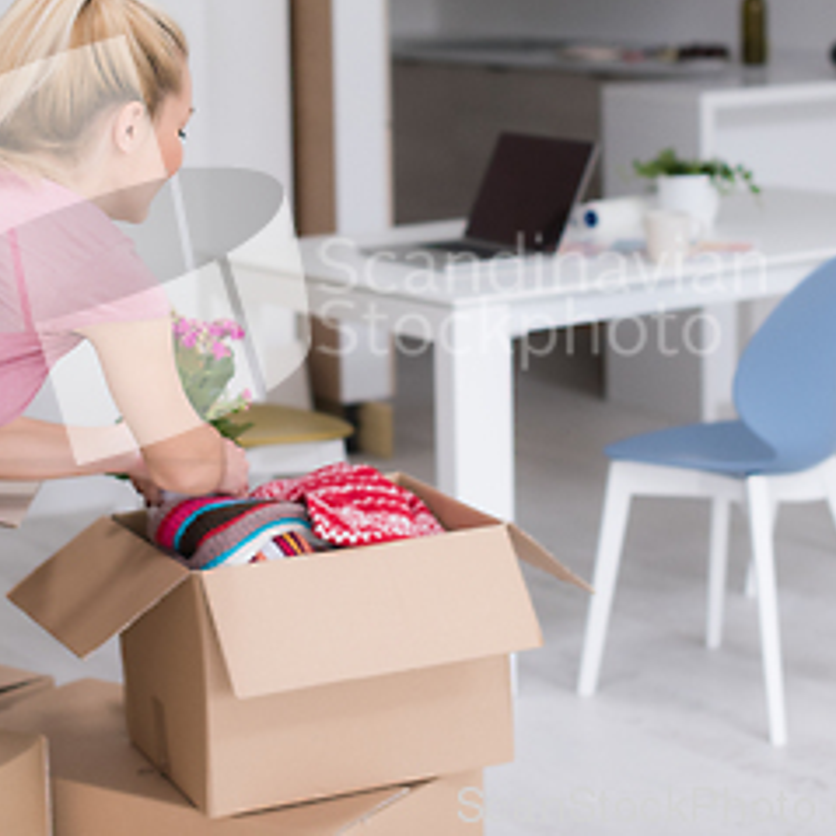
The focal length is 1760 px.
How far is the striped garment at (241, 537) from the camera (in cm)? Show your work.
Edges: (155, 540), (308, 516)
Real size ≈ 16.2 cm
Size in the image = √((308 − 155)² + (540 − 516)²) = 155 px
Depth = focal length × real size / size in the image = 1760 × 16.2 / 155 = 183.9 cm
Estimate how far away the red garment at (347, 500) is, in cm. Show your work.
Edges: (252, 492), (442, 530)
Real size ≈ 21.0 cm
Size in the image = √((442 − 252)² + (530 − 492)²) = 194 px
Depth = focal length × real size / size in the image = 1760 × 21.0 / 194 = 190.5 cm
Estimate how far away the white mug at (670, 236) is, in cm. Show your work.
Edges: (669, 210), (669, 264)
Real size ≈ 9.4 cm
Size in the image = 264 − 210 = 54 px
Depth = focal length × real size / size in the image = 1760 × 9.4 / 54 = 306.4 cm
